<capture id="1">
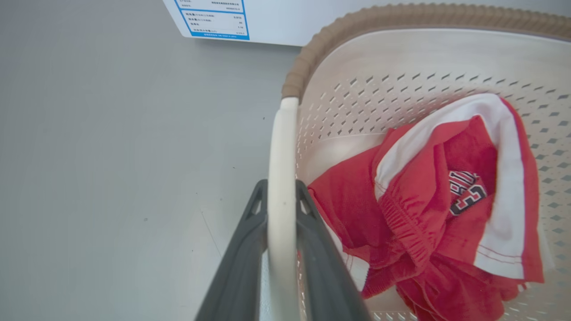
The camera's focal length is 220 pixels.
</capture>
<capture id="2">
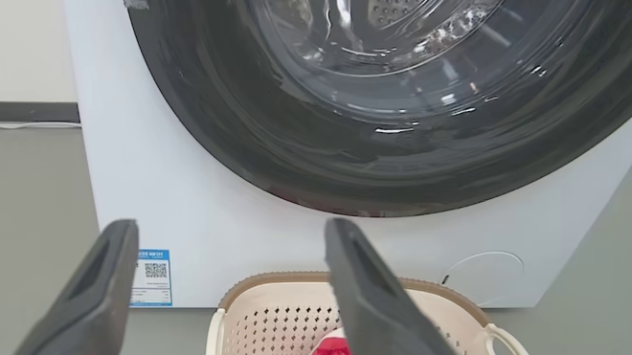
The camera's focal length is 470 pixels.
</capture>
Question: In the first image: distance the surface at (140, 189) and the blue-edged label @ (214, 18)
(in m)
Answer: 0.207 m

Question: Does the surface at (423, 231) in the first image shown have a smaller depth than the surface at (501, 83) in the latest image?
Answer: Yes

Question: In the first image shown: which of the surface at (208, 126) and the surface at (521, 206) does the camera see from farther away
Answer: The surface at (208, 126)

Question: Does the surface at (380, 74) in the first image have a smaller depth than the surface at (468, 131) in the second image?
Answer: Yes

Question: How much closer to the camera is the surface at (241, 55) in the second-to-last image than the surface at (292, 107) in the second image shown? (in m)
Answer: 0.146 m

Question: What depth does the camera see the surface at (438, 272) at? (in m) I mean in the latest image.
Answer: 0.629 m

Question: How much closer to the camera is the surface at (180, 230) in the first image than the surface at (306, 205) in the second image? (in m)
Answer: 0.241 m

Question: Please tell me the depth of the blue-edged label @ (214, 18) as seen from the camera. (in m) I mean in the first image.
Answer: 0.213 m

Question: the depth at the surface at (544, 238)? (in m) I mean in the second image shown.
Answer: 0.618 m

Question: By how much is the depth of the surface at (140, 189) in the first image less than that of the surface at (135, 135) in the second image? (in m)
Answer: 0.181 m

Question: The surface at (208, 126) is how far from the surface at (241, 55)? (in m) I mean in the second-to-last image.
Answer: 0.105 m

